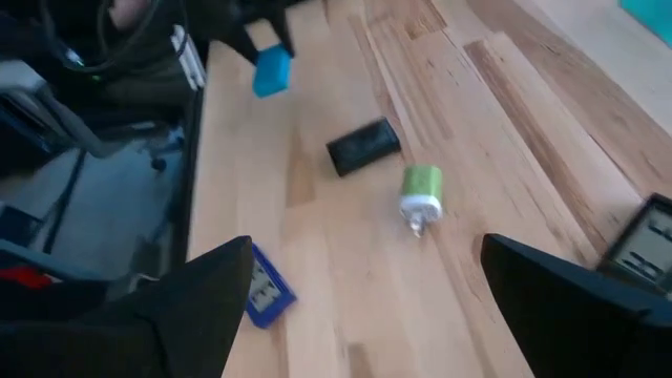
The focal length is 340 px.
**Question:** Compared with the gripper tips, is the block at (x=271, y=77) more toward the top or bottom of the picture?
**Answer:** Top.

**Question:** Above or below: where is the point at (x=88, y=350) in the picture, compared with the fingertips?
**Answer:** Below.

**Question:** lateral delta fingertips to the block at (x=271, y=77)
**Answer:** Left by 8.3 cm.

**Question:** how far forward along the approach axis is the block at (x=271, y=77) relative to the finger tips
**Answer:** 26.6 cm.

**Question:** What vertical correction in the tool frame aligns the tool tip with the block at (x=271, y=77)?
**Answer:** Up by 4.1 cm.

